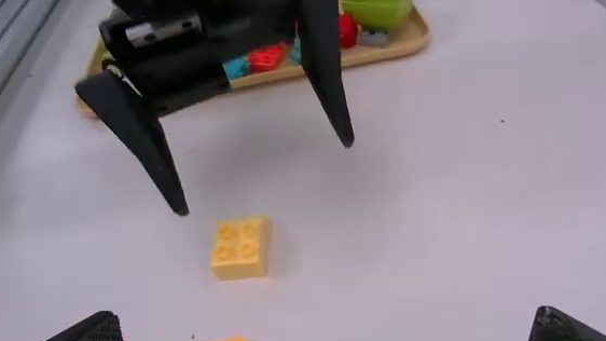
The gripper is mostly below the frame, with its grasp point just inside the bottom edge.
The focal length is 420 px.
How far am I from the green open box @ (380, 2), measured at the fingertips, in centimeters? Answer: About 43.1 centimeters
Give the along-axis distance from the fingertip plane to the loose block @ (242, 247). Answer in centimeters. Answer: About 15.6 centimeters
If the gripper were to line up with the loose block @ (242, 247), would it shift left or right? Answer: Left
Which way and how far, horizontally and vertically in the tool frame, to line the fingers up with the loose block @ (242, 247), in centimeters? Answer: Left 5.3 centimeters, down 8.7 centimeters
